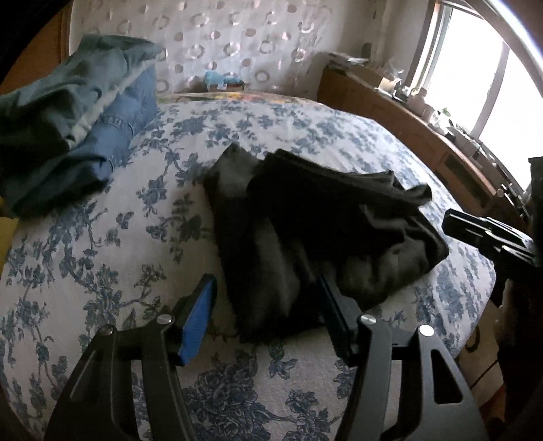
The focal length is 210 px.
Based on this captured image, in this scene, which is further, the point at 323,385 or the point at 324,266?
the point at 324,266

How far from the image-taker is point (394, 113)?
1114mm

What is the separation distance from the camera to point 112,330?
6.3 cm

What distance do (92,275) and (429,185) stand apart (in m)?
0.468

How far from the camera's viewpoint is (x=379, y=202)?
0.131 meters

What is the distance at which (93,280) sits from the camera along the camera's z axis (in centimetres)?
10.7

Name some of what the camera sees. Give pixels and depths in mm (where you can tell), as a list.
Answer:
- flowered bedspread (102, 258): 119 mm
- long wooden shelf (390, 112): 1144 mm
- window (475, 68)
- black pants (316, 224): 141 mm

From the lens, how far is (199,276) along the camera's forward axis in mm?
128

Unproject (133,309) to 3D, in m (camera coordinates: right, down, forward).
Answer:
(-0.082, 0.049, 0.105)

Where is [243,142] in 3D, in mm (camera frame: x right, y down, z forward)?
(-27, -105, 237)

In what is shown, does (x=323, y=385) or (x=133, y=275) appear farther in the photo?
(x=133, y=275)

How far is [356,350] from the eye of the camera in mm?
63

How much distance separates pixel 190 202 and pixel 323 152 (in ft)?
0.606

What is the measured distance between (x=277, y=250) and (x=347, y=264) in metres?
0.053

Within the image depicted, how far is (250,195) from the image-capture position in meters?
0.145

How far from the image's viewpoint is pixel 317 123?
1.056 feet

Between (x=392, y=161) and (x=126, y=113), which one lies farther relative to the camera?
(x=392, y=161)

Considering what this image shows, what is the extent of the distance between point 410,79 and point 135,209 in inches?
83.21
